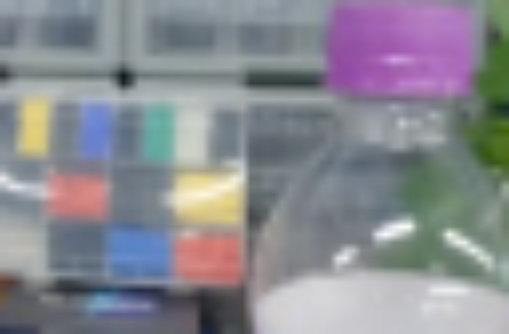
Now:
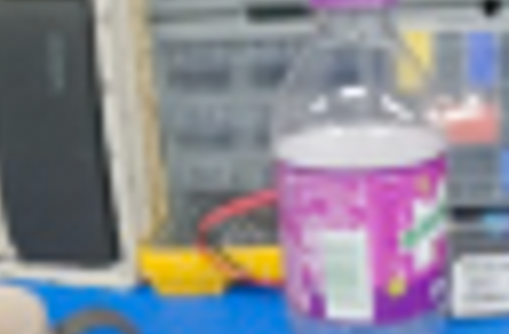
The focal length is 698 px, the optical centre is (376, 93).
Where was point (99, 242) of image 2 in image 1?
out of view
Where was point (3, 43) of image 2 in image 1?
out of view
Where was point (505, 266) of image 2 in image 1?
out of view
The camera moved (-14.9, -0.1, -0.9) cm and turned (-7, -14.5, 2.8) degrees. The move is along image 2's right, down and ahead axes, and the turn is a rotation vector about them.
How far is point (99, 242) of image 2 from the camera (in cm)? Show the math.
Match in image 1: out of view, so can't triangulate
Depth ≈ 50.1 cm
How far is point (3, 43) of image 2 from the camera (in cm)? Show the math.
Match in image 1: out of view, so can't triangulate
Depth ≈ 46.5 cm
